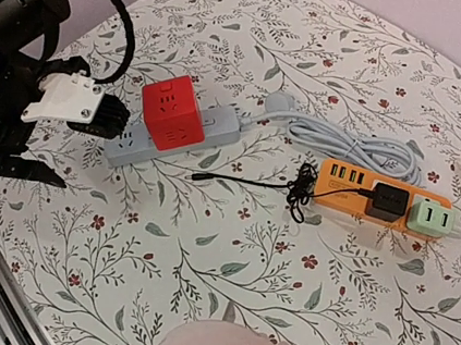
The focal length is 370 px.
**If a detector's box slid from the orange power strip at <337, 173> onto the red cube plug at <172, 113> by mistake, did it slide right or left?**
left

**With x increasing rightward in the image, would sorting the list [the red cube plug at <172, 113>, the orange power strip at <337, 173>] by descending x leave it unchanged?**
no

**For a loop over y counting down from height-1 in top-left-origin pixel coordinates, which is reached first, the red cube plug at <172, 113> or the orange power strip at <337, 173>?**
the orange power strip

